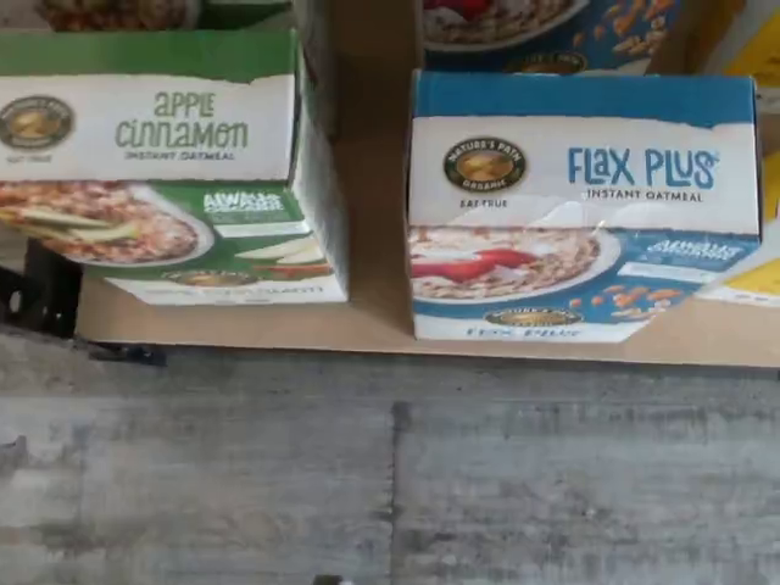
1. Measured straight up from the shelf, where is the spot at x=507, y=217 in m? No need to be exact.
Approx. 0.20 meters
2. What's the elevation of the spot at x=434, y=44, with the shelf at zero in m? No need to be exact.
Approx. 0.11 meters
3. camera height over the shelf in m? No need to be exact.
Approx. 0.45 meters
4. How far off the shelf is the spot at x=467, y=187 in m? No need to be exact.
Approx. 0.20 meters
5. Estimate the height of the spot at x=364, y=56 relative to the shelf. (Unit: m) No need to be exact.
Approx. 0.00 meters
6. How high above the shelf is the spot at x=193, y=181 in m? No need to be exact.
Approx. 0.20 meters
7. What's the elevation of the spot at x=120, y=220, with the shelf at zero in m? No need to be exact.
Approx. 0.18 meters
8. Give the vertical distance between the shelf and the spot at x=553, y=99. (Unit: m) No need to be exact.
Approx. 0.20 meters
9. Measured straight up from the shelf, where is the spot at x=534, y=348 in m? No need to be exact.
Approx. 0.00 meters
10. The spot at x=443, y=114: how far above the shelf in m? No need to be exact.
Approx. 0.20 meters
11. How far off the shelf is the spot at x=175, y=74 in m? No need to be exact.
Approx. 0.20 meters
